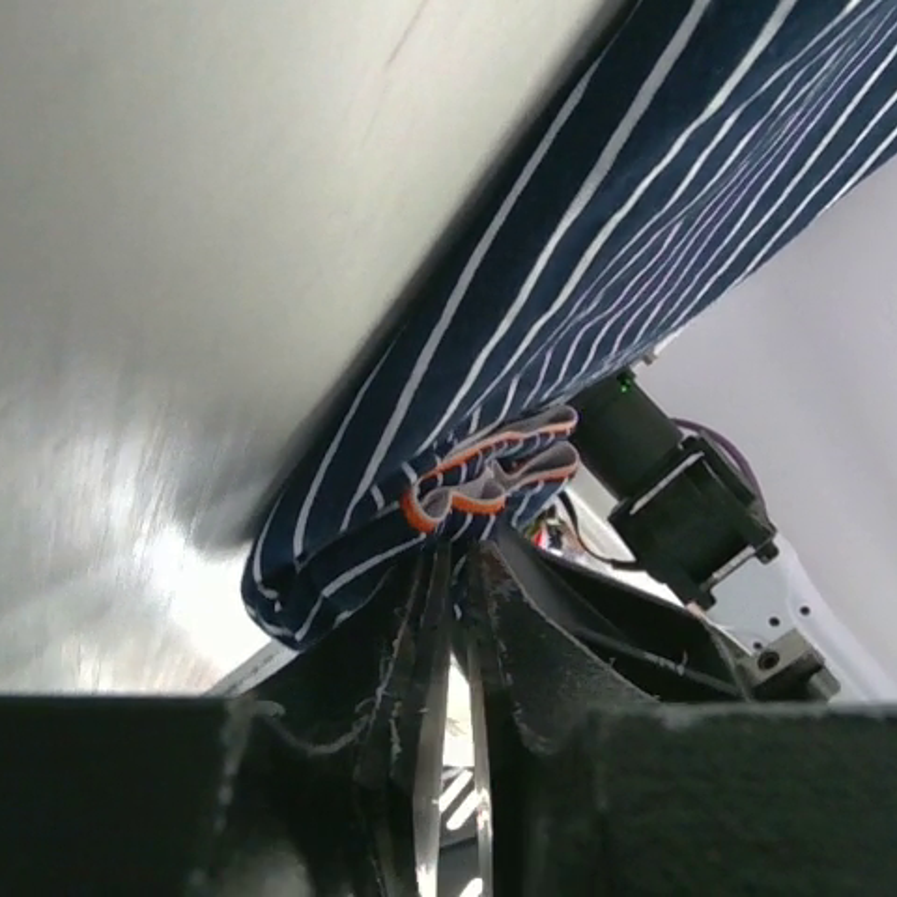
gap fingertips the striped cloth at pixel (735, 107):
8.7 centimeters
